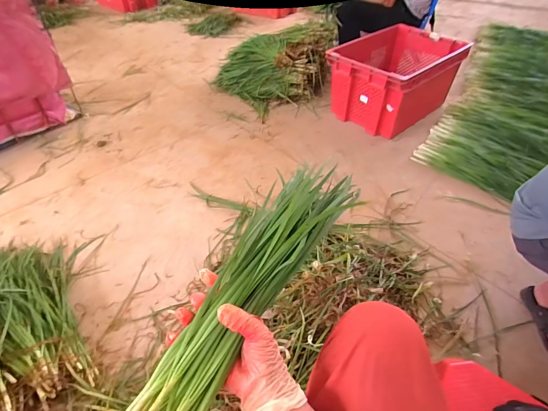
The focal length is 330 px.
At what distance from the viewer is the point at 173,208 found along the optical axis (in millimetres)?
1195

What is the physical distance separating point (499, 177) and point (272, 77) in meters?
1.17

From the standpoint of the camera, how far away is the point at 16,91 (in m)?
1.34

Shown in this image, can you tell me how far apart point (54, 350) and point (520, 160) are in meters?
1.76

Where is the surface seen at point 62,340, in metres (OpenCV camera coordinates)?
(-0.520, 0.331, 0.810)

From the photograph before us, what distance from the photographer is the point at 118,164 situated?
135.8cm

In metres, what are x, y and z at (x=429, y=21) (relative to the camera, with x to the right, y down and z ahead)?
(0.982, -1.161, 2.080)

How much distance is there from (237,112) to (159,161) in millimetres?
536

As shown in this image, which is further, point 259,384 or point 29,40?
point 29,40

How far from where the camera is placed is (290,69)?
67.99 inches

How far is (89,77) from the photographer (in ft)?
6.38

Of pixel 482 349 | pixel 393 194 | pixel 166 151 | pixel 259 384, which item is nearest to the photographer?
pixel 259 384

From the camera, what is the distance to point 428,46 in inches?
69.35

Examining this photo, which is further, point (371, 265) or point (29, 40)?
point (29, 40)

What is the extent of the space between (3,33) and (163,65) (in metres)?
0.98

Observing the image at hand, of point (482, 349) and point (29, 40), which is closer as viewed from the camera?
point (482, 349)

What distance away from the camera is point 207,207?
1201 millimetres

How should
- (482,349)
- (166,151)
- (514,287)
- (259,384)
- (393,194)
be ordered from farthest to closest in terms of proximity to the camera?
1. (166,151)
2. (393,194)
3. (514,287)
4. (482,349)
5. (259,384)

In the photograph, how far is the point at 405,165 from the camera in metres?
1.46

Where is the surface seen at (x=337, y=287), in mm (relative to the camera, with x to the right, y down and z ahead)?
(165, 213, 855)

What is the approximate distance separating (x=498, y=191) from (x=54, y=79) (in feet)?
6.19

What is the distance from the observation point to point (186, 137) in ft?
4.99

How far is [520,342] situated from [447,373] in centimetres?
42.6
